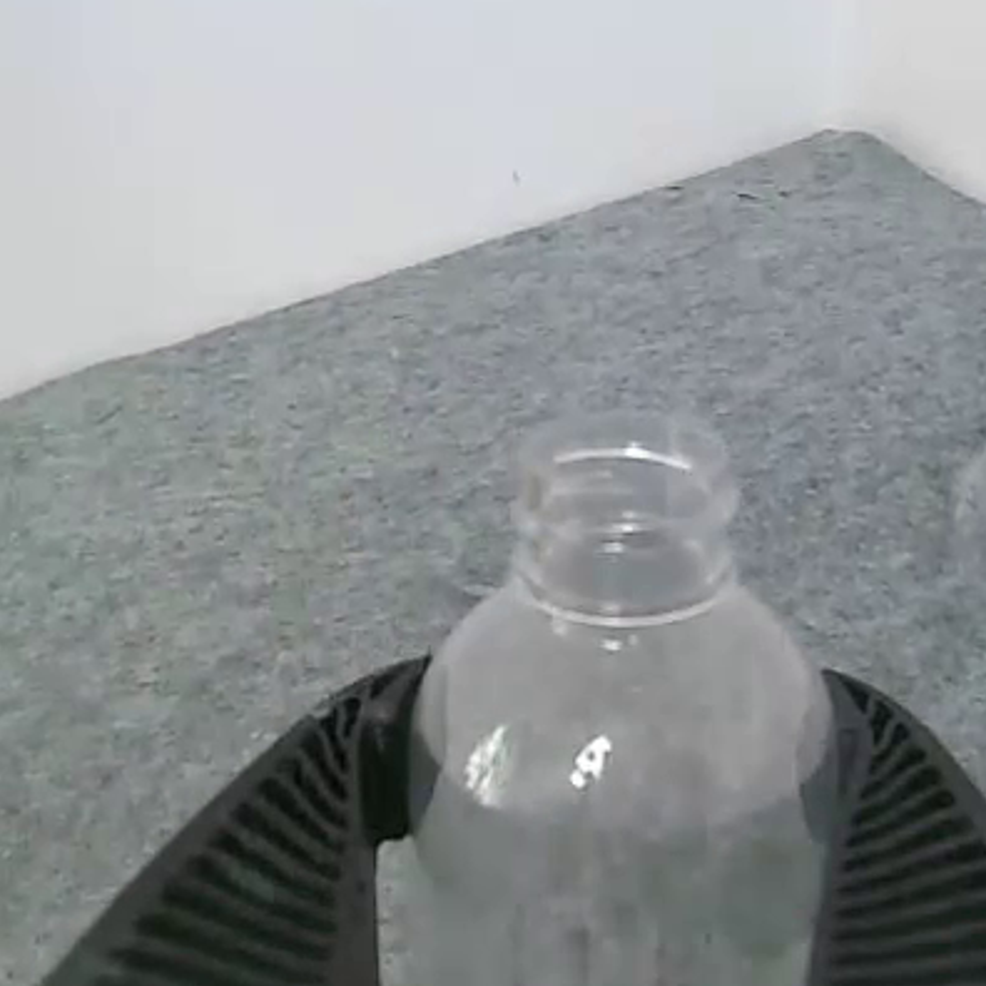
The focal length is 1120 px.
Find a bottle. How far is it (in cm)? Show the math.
Position in the image: (623, 763)
Edges: (412, 738), (830, 738)
Size in pixels = 830 - 412 = 418 px
Real size ≈ 4.2 cm
Depth = focal length * real size / size in pixels = 1120 * 4.2 / 418 = 11.3 cm
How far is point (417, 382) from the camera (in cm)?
46.0
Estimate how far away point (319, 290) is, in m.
0.52
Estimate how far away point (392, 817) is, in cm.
11.1
